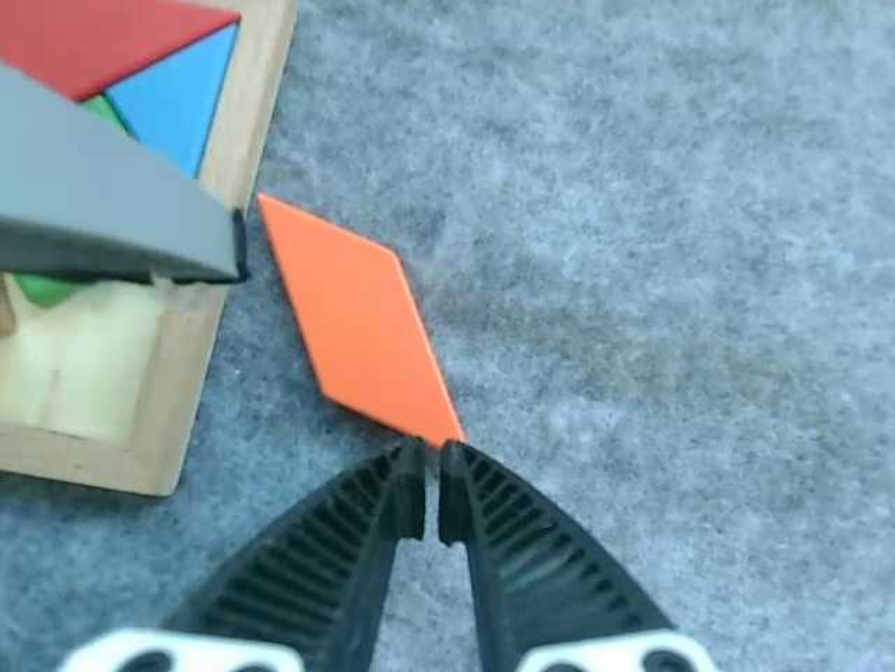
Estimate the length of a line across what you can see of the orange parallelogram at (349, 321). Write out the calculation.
Actual size ≈ 2.5 cm
Opposite edges: (303, 338), (413, 298)
Apparent size = sqrt((413 - 303)^2 + (338 - 298)^2) = 117 px
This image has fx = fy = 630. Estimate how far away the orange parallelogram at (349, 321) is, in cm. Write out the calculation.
Distance from the camera = focal length * actual size / apparent size = 630 * 2.5 / 117 = 13.5 cm
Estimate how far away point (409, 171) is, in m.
0.154
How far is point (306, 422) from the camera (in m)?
0.141
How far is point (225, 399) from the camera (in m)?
0.140
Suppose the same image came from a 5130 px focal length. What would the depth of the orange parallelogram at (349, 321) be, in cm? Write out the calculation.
Distance from the camera = focal length * actual size / apparent size = 5130 * 2.5 / 117 = 109.6 cm
